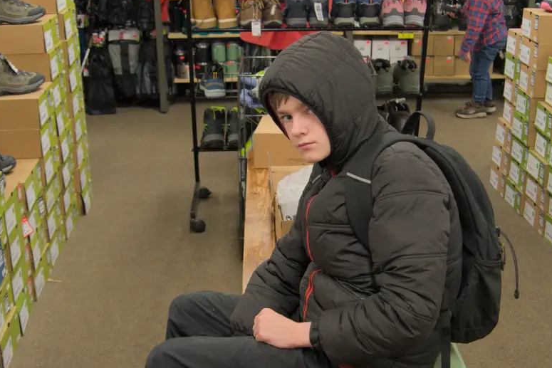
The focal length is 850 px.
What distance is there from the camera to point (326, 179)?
6.62ft

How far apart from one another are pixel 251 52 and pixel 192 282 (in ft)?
8.82

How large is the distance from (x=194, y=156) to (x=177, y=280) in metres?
1.06

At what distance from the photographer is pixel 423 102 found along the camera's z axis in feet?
23.4

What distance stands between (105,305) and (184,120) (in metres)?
3.12

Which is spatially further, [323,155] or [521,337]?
[521,337]

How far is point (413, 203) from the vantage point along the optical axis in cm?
176

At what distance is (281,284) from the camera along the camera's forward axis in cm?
218

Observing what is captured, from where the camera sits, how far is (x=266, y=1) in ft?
14.5

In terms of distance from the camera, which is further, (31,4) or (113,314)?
(31,4)

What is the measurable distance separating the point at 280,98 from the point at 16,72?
232 cm

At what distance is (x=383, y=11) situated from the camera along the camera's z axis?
4.56 m

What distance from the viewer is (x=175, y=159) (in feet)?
18.4

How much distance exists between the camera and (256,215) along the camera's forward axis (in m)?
3.30

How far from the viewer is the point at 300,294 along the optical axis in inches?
83.7

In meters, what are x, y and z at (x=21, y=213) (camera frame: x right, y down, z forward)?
(-1.00, 0.12, 3.35)

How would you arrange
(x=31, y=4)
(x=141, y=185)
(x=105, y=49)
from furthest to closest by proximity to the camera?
(x=105, y=49)
(x=141, y=185)
(x=31, y=4)

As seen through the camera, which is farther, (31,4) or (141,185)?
(141,185)

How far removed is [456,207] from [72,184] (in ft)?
10.0

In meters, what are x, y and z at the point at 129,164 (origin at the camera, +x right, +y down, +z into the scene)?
(-0.94, -0.13, 5.54)

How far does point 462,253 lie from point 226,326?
0.68 m

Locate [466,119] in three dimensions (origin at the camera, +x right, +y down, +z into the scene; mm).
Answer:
(1466, -491, 6523)

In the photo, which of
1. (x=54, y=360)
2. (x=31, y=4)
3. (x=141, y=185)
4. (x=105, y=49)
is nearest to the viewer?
(x=54, y=360)
